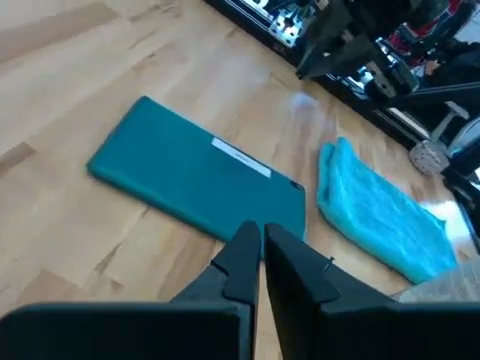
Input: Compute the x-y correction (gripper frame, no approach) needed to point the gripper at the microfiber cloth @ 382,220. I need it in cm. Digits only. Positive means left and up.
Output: (-16.3, -11.6)
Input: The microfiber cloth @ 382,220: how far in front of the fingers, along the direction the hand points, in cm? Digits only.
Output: 24.6
